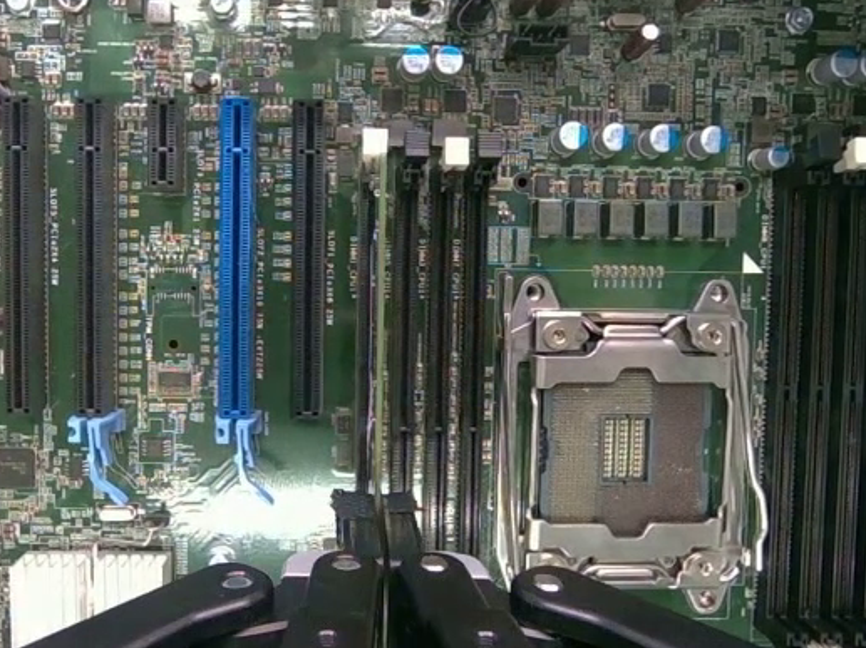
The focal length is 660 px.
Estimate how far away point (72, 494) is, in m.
0.197
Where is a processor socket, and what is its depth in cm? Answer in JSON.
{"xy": [630, 434], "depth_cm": 19.7}
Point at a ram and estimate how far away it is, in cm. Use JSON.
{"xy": [381, 334], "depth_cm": 18.9}
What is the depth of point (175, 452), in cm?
19.7
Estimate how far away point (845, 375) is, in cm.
19.9
